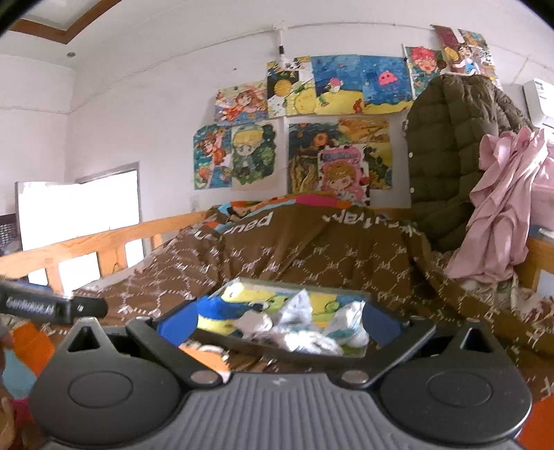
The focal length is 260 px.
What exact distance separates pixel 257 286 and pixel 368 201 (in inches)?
30.96

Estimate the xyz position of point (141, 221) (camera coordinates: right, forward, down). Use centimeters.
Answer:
(-96.9, 159.1, -13.2)

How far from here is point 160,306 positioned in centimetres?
48.4

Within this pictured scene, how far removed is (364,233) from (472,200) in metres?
0.355

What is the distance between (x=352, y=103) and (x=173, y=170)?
111.1 cm

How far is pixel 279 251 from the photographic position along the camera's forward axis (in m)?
0.753

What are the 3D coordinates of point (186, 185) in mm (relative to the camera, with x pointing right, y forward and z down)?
(-572, 1452, -330)

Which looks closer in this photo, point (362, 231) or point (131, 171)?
point (362, 231)

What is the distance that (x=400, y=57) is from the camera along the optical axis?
1.011 meters

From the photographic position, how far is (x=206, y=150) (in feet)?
4.521

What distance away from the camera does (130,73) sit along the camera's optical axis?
143.4cm

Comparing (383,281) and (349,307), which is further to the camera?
(383,281)

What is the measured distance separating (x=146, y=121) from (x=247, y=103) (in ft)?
2.548

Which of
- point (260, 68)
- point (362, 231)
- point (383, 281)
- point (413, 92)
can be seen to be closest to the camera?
point (383, 281)

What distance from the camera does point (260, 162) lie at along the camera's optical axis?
131.0 cm

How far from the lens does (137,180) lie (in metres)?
1.542

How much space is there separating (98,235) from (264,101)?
106.2cm

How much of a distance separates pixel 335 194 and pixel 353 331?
3.077 feet

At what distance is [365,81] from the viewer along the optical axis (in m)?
1.092

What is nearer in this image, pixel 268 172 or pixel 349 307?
pixel 349 307

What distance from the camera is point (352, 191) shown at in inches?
47.66

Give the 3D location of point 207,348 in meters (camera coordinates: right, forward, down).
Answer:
(-0.127, 0.404, 0.188)

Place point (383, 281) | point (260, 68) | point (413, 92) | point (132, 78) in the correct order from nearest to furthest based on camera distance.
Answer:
1. point (383, 281)
2. point (413, 92)
3. point (260, 68)
4. point (132, 78)
